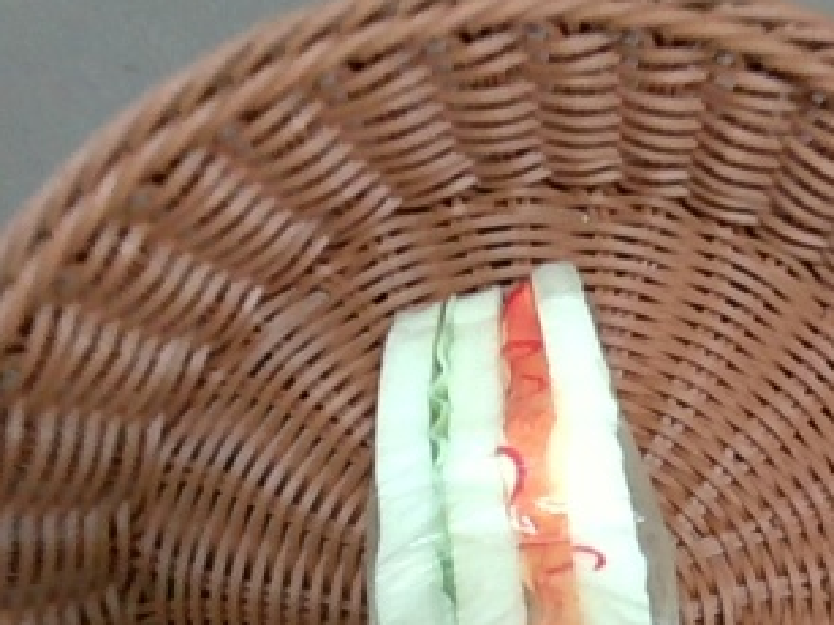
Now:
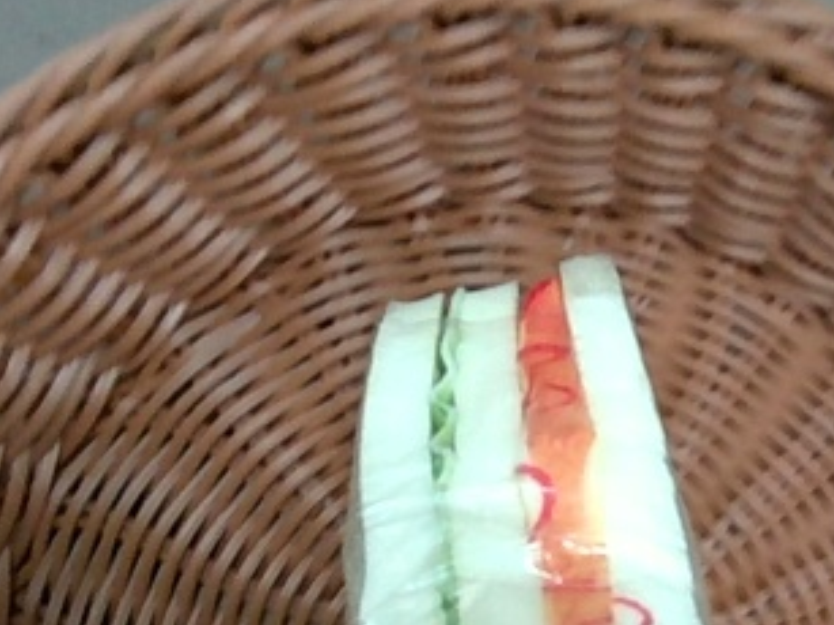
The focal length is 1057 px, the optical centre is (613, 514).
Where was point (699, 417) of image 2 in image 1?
[704, 362]
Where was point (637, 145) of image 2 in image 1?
[638, 130]
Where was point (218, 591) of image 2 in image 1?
[302, 530]
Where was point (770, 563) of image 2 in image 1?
[771, 486]
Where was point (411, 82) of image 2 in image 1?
[443, 88]
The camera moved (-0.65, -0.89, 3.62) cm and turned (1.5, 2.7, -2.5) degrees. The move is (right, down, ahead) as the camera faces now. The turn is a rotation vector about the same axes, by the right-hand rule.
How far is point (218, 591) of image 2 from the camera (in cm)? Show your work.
Match in image 1: (302, 530)
Lens distortion: small
With the camera's turn undone = (302, 530) rotated by (-1.5, -2.7, 2.5) degrees = (246, 543)
Shift in y = 543 - 591 = -48 px
Pixels from centre = 543 - 514 = 29 px
Depth = (focal length × move down - pixels from centre × move ahead) / shift = (1057 × (-0.89) - 29 × 3.62) / (-48) = (-940.73 - 104.98) / (-48) = -1045.71 / (-48) = 21.8 cm
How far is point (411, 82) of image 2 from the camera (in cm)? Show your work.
Match in image 1: (443, 88)
Lens distortion: small
With the camera's turn undone = (443, 88) rotated by (-1.5, -2.7, 2.5) degrees = (412, 108)
Shift in y = 108 - 82 = 26 px
Pixels from centre = 108 - 514 = -406 px
Depth = (focal length × move down - pixels from centre × move ahead) / shift = (1057 × (-0.89) - (-406) × 3.62) / 26 = (-940.73 - (-1469.72)) / 26 = 528.99 / 26 = 20.3 cm
